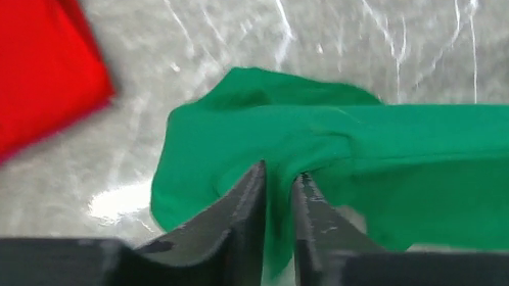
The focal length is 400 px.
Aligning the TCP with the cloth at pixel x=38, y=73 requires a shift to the left.
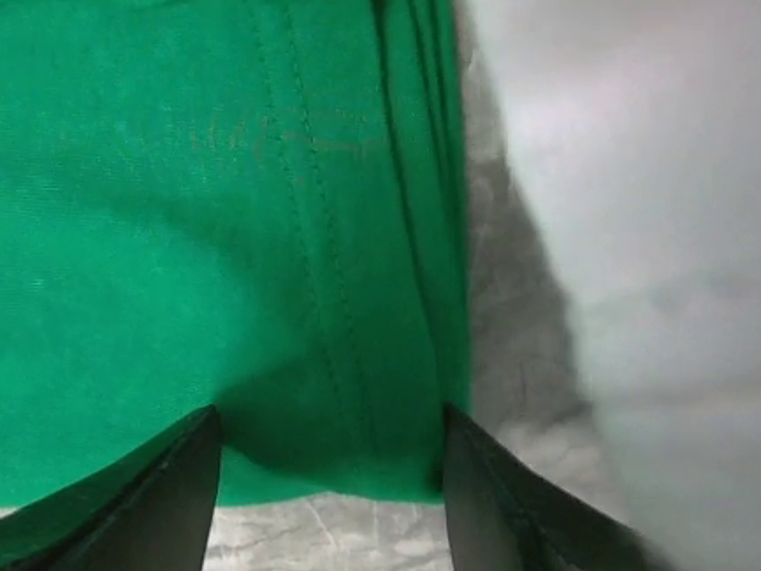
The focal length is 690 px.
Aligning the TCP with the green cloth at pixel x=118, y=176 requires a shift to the left.
